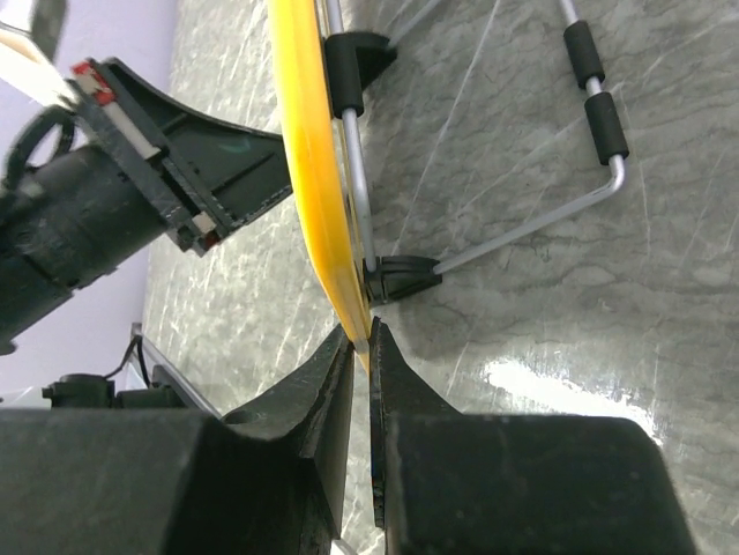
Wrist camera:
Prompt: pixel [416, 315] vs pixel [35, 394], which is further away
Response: pixel [35, 394]

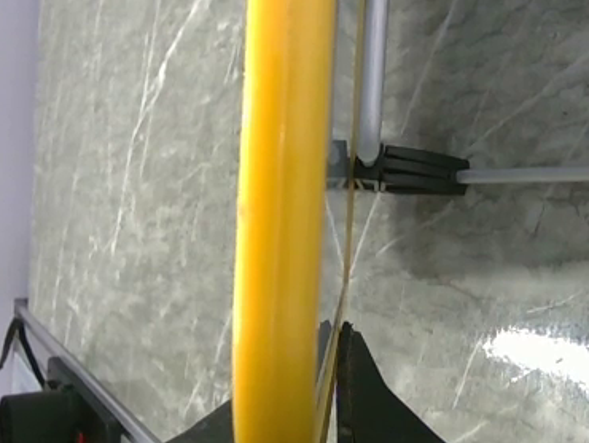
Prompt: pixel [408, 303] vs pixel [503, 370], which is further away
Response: pixel [408, 303]

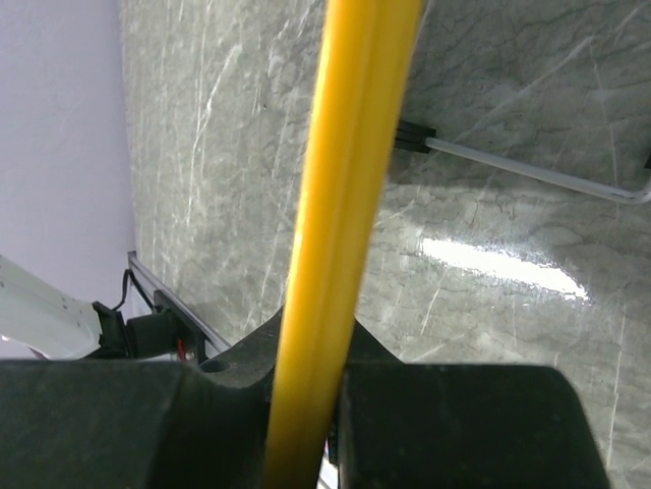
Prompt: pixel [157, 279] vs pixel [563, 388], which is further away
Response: pixel [157, 279]

